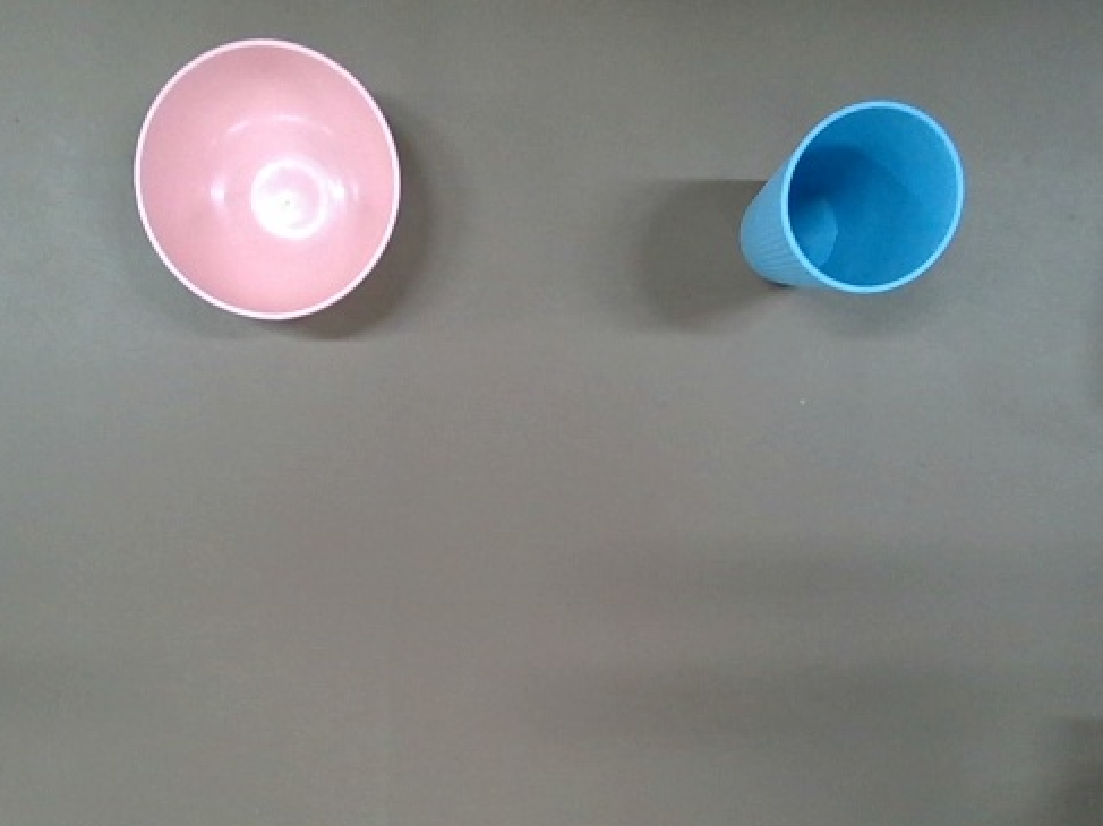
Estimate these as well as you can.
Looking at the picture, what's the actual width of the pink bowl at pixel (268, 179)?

The pink bowl at pixel (268, 179): about 0.135 metres.

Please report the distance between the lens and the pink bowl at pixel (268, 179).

Around 0.481 metres.

